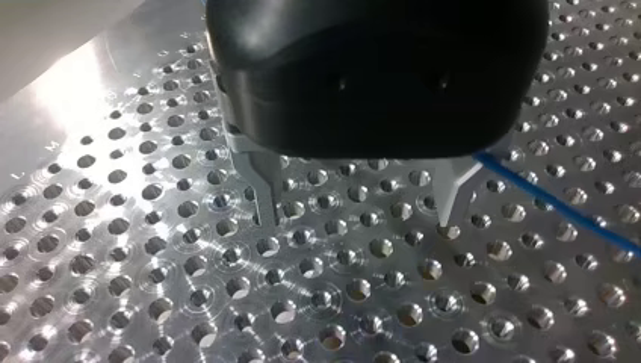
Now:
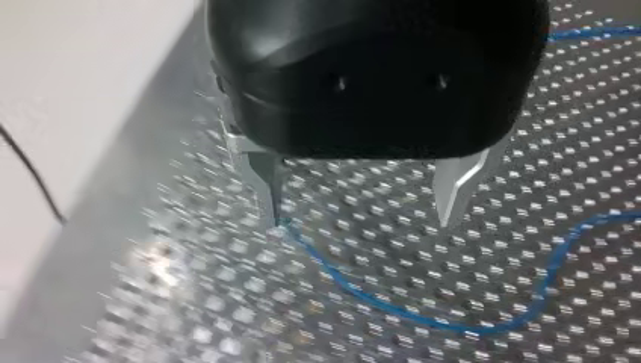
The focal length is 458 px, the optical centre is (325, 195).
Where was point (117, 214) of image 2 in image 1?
[8, 145]
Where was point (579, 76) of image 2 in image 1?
out of view
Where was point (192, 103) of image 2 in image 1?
[154, 37]
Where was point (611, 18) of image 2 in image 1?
out of view
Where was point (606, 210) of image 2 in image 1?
out of view
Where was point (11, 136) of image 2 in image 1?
out of view
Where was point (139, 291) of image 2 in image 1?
out of view
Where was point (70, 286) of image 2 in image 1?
out of view
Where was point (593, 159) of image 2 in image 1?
out of view
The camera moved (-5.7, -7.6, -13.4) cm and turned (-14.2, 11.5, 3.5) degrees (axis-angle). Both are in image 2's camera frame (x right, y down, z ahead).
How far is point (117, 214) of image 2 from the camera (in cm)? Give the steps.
Same point in image 1: (8, 145)
Lens distortion: small
Corrected for the turn = (8, 145) rotated by (14.2, -11.5, -3.5) degrees = (-188, 30)
Parallax in x = -188 - 117 = -305 px
Pixels from centre = -188 - 325 = -513 px
Depth = (focal length · move right - pixels from centre · move ahead) / parallax = (458 · (-5.7) - (-513) · (-13.4)) / (-305) = (-2610.6 - 6874.2) / (-305) = -9484.8 / (-305) = 31.1 cm
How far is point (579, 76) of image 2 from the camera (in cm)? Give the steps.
Same point in image 1: out of view, so can't triangulate
Estimated depth ≈ 40.2 cm
